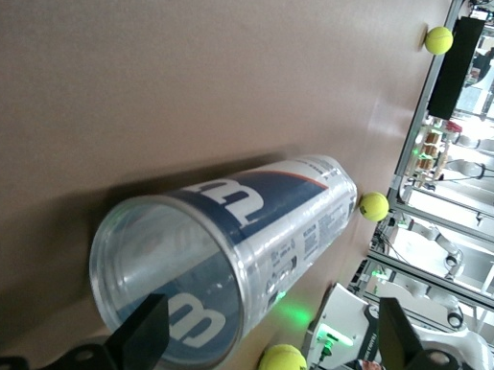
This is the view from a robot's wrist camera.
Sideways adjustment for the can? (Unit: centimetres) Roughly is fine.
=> 2 centimetres to the left
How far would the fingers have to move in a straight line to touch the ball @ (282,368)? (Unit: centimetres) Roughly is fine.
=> 37 centimetres
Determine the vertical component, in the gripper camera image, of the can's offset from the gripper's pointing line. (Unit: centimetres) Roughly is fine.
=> 4 centimetres up
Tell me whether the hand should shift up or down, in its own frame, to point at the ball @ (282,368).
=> down
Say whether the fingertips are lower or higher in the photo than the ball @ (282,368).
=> higher
